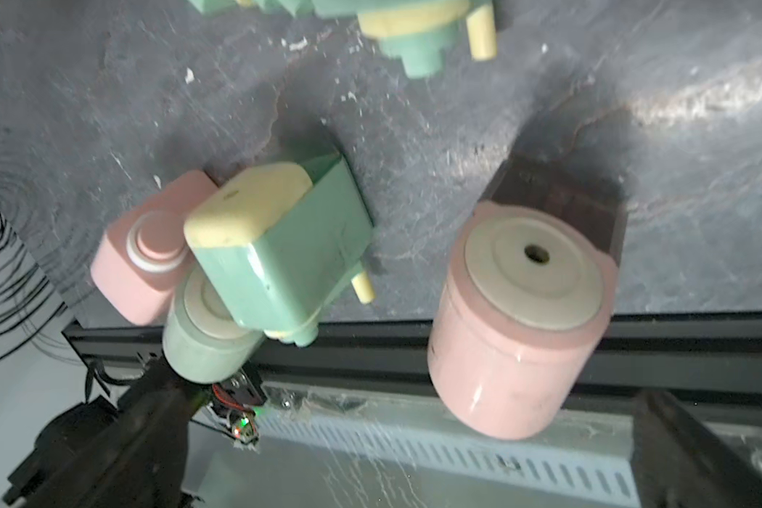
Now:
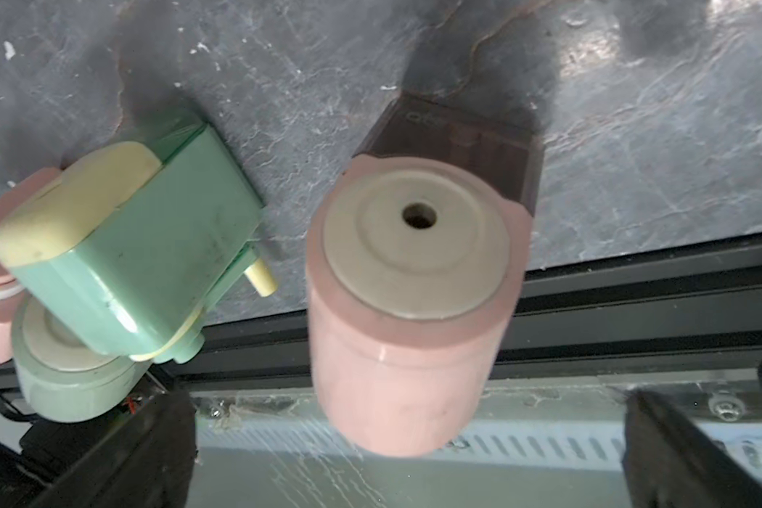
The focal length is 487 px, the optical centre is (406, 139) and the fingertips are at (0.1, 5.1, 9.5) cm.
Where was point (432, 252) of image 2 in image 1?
[546, 281]
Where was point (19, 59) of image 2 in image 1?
[195, 83]
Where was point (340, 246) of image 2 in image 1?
[478, 265]
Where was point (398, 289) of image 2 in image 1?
[521, 303]
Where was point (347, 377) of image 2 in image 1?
[474, 363]
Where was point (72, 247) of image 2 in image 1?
[253, 239]
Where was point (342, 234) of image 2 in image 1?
[480, 256]
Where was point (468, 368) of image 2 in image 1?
[565, 372]
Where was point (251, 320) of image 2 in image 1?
[339, 324]
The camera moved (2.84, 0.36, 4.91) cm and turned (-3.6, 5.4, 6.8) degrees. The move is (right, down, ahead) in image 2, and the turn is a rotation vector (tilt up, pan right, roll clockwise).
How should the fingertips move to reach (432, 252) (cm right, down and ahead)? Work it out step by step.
In image 1: (546, 281)
Lens distortion: small
Without the rotation = (546, 281) rotated by (3.6, -5.4, -6.8) degrees = (509, 231)
Disparity in x = 509 - 432 = 77 px
Pixels from centre = 509 - 406 = 103 px
Depth = (focal length * move right - pixels from centre * move ahead) / disparity = (487 * 2.84 - 103 * 4.91) / 77 = (1383.08 - 505.73) / 77 = 877.35 / 77 = 11.4 cm
Right of the camera = (x - centre x) * depth / focal length = (432 - 406) * 11.4 / 487 = 0.6 cm
Down from the camera = (y - centre y) * depth / focal length = (252 - 139) * 11.4 / 487 = 2.6 cm
Offset = (right, down, depth) - fingertips = (0.6, 2.6, 11.4) - (0.1, 5.1, 9.5) = (0.5, -2.5, 1.9) cm
Would closing now pinch that exact spot? no
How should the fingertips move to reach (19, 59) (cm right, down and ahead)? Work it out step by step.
In image 1: (195, 83)
Lens distortion: small
Without the rotation = (195, 83) rotated by (3.6, -5.4, -6.8) degrees = (129, 78)
Disparity in x = 129 - 19 = 110 px
Pixels from centre = 129 - 406 = -277 px
Depth = (focal length * move right - pixels from centre * move ahead) / disparity = (487 * 2.84 - (-277) * 4.91) / 110 = (1383.08 - (-1360.07)) / 110 = 2743.15 / 110 = 24.9 cm
Right of the camera: about -19.9 cm
Down from the camera: about -3.8 cm
Offset = (right, down, depth) - fingertips = (-19.9, -3.8, 24.9) - (0.1, 5.1, 9.5) = (-20.0, -8.9, 15.4) cm
Would closing now pinch that exact spot? no
